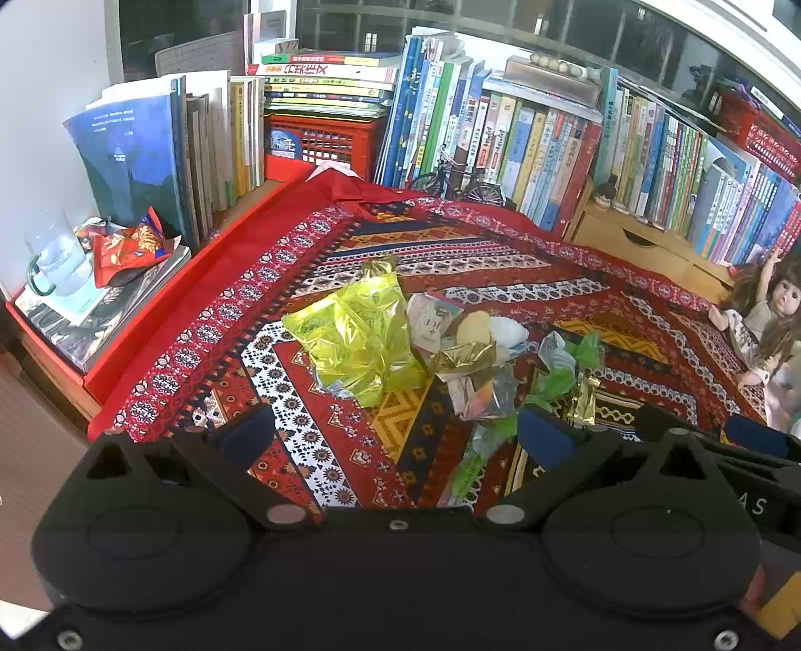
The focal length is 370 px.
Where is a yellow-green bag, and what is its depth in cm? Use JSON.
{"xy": [358, 340], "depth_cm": 37.3}
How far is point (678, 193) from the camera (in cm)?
53.3
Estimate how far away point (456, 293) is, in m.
0.498
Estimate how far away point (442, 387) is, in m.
0.396
